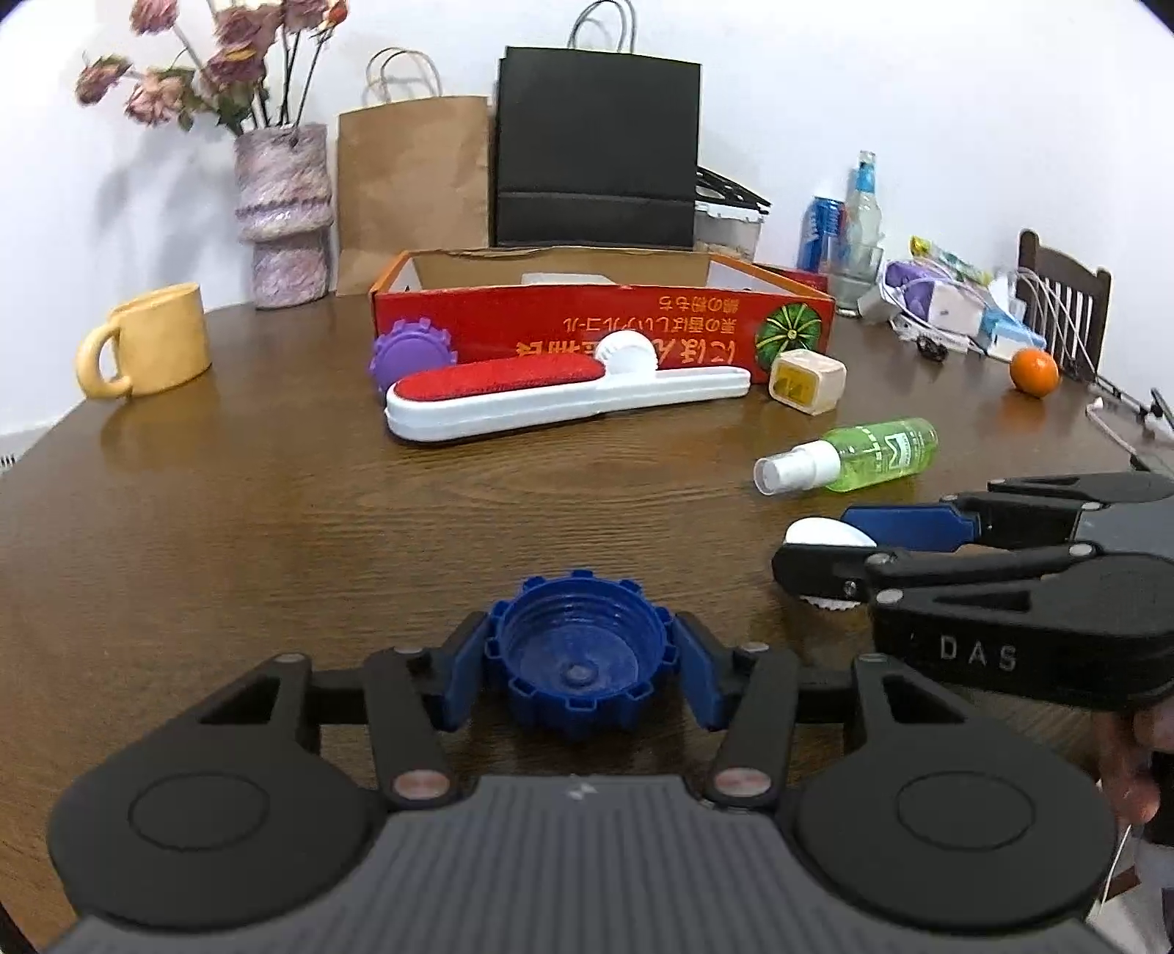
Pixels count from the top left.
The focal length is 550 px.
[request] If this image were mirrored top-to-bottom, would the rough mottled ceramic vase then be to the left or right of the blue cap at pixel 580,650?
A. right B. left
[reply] B. left
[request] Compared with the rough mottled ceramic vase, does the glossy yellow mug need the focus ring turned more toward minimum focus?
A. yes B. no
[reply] A. yes
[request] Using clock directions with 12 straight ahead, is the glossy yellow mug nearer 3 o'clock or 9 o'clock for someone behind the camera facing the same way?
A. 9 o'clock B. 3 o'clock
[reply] A. 9 o'clock
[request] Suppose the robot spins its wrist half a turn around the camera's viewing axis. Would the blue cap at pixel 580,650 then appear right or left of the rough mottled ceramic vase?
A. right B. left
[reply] B. left
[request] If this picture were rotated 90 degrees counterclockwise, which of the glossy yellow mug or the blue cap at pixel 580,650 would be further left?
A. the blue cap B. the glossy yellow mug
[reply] B. the glossy yellow mug
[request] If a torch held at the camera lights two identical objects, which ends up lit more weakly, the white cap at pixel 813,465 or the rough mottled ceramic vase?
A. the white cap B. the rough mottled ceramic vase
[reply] B. the rough mottled ceramic vase
